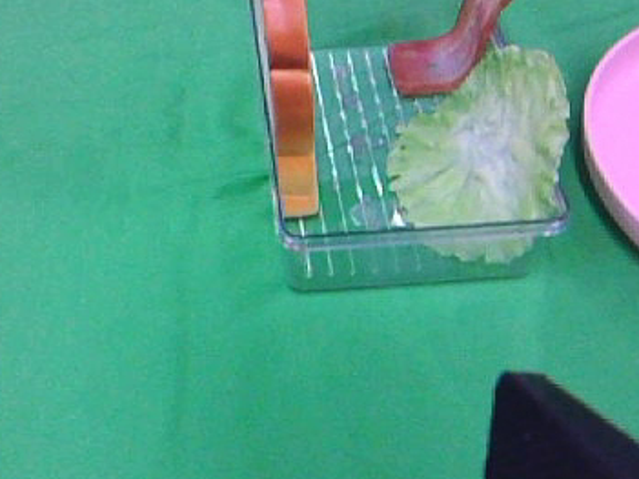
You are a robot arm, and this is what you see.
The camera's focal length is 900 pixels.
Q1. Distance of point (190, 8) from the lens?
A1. about 567 mm

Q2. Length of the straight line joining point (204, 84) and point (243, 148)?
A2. about 56 mm

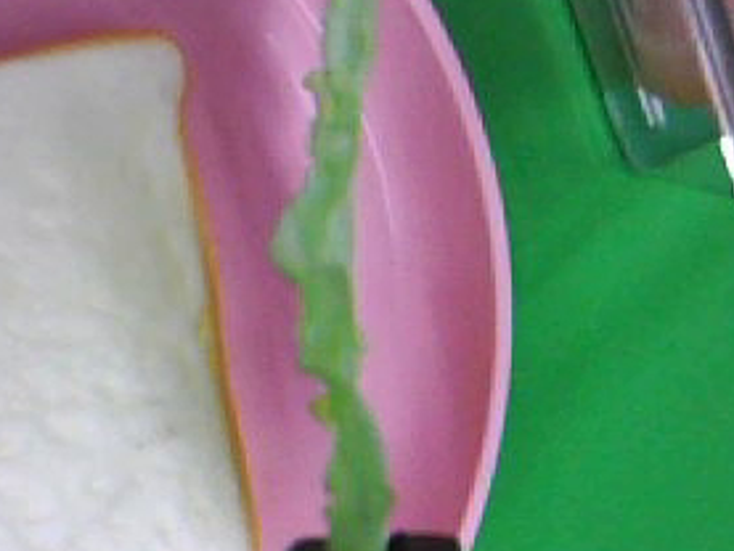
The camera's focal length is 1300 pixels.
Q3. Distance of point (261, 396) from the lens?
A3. about 225 mm

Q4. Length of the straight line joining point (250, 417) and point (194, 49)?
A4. about 63 mm

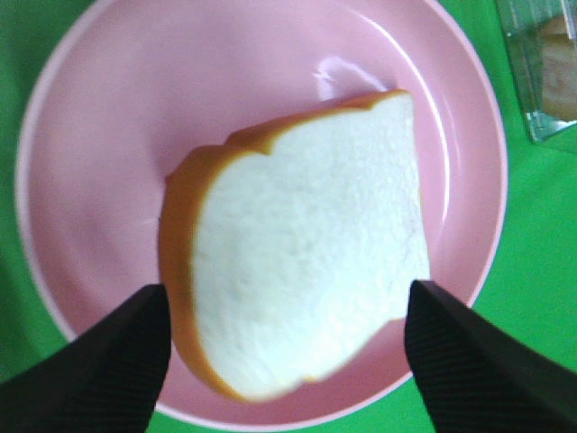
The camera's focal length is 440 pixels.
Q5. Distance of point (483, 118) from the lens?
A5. about 211 mm

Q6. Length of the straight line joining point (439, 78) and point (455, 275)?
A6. about 99 mm

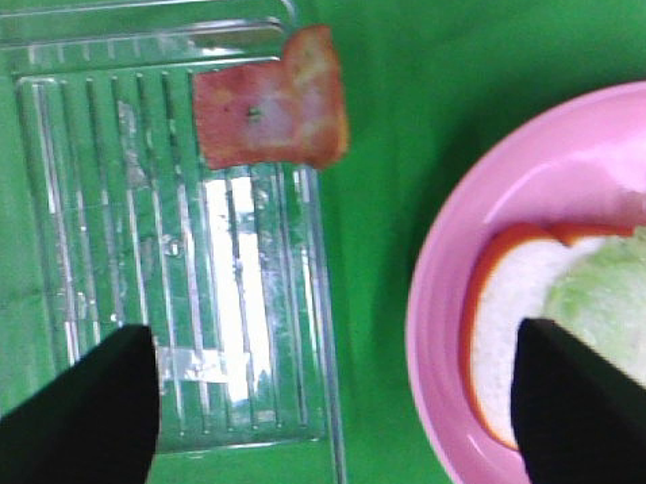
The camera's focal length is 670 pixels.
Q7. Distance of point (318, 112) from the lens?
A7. about 211 mm

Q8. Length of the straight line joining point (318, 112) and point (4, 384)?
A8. about 202 mm

